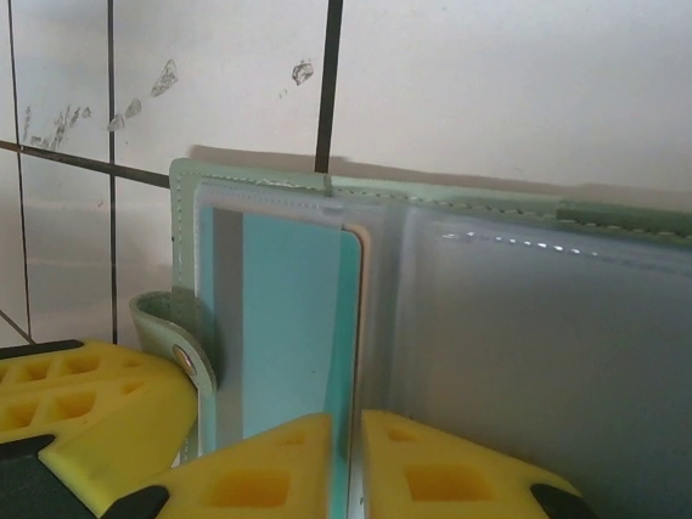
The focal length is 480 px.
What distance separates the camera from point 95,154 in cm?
17.4

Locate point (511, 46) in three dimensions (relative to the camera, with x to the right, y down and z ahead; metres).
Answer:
(0.026, -0.033, 0.075)

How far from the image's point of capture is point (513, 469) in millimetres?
67

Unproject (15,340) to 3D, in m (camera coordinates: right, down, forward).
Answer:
(-0.189, 0.047, 0.269)

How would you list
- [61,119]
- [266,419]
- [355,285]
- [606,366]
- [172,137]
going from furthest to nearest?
[61,119] → [172,137] → [266,419] → [355,285] → [606,366]

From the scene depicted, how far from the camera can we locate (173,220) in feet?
0.451

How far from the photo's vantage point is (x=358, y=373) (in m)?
0.094

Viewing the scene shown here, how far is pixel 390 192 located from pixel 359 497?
0.203 ft

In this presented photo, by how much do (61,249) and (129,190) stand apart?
0.238 feet

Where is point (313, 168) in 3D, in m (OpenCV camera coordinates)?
(-0.007, -0.020, 0.105)

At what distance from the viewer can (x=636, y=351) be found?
6.3 cm

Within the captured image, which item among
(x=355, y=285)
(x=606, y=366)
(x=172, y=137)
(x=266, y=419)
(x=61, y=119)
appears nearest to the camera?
(x=606, y=366)

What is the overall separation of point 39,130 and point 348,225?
0.185 meters

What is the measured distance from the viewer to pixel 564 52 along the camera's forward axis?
2.76 inches

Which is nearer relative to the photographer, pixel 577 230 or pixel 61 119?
pixel 577 230

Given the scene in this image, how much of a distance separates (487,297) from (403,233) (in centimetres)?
1.8

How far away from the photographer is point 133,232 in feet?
0.532

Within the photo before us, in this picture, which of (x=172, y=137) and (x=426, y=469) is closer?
(x=426, y=469)

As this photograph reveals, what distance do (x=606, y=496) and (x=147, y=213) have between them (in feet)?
0.464

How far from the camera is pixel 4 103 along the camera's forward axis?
23.3 cm

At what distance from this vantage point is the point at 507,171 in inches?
3.06

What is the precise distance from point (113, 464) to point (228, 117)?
9.1cm

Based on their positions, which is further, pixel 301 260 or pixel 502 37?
pixel 301 260
